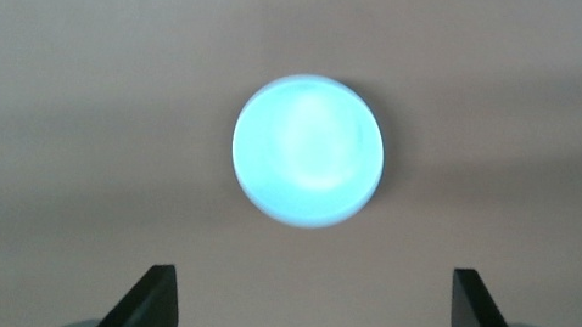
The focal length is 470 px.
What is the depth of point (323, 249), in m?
0.44
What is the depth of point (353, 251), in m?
0.43
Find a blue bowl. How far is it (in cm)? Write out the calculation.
Pixel: (307, 139)
Edge pixels: (308, 75), (308, 226)
Apparent span = 226 - 75 = 151 px
Real span ≈ 12.4 cm
Depth = focal length × real span / apparent span = 470 × 12.4 / 151 = 38.6 cm
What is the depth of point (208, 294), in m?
0.45
